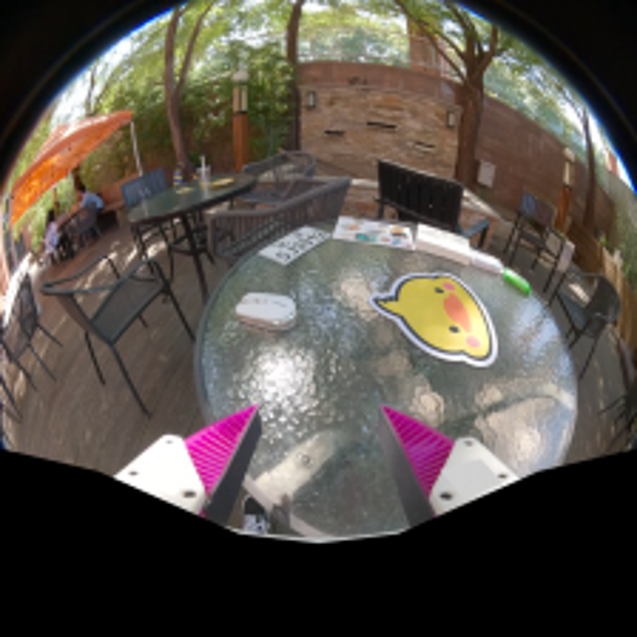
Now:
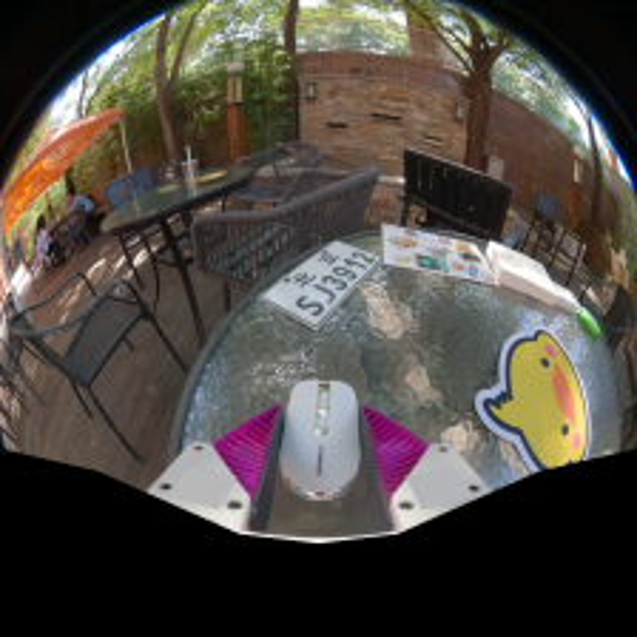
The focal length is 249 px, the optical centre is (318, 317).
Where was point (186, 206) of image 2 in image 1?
[202, 205]
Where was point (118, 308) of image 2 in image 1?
[139, 286]
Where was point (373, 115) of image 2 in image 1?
[369, 123]
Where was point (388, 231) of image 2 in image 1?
[342, 220]
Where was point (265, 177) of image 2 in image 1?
[267, 183]
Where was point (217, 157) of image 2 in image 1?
[223, 162]
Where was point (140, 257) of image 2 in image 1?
[151, 251]
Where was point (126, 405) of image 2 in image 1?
[138, 371]
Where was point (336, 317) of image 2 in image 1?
[296, 260]
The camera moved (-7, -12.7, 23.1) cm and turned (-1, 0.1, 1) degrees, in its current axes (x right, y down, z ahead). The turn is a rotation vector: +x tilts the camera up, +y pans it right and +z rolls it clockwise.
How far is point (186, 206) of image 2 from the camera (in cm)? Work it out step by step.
In image 1: (202, 205)
Lens distortion: too large to triangulate
Estimated depth ≈ 68.3 cm
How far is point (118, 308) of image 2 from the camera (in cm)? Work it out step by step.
In image 1: (139, 286)
Lens distortion: too large to triangulate
Estimated depth ≈ 77.6 cm
